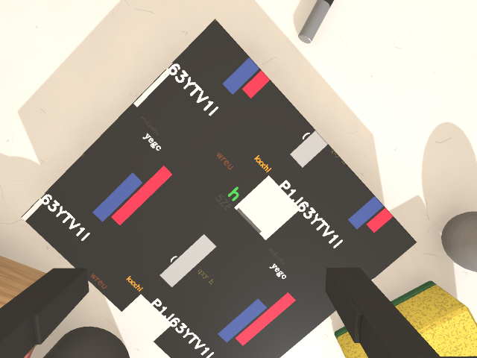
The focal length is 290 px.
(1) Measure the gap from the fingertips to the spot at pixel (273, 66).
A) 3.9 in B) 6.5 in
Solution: B) 6.5 in
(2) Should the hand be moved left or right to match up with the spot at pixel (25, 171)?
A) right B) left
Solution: B) left
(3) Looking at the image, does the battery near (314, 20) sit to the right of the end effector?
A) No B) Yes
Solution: B) Yes
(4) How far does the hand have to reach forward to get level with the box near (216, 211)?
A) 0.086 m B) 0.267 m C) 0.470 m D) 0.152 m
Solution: A) 0.086 m
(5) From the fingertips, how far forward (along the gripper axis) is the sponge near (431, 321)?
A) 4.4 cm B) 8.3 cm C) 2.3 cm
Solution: B) 8.3 cm
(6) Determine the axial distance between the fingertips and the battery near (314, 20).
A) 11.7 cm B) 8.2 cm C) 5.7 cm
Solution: A) 11.7 cm
